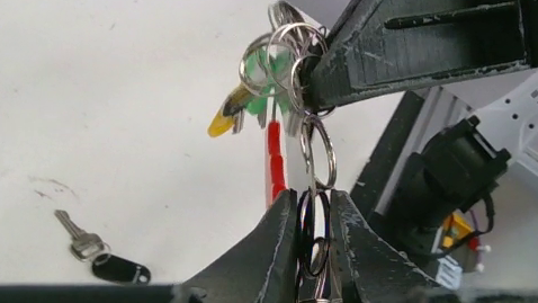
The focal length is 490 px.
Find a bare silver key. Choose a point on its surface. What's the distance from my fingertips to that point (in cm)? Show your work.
Where the fingertips would meet: at (318, 201), depth: about 14.9 cm
Bare silver key: at (87, 248), depth: about 40.3 cm
Forward = object depth - fingertip depth = 40.3 - 14.9 = 25.4 cm
Right of the fingertips: about -19.5 cm
Down from the fingertips: about 7.1 cm
Total distance = sqrt(forward^2 + right^2 + down^2) = sqrt(25.4^2 + (-19.5)^2 + 7.1^2) = 32.8 cm
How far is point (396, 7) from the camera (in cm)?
17.4
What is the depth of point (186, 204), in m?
0.47
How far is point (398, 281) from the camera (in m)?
0.08
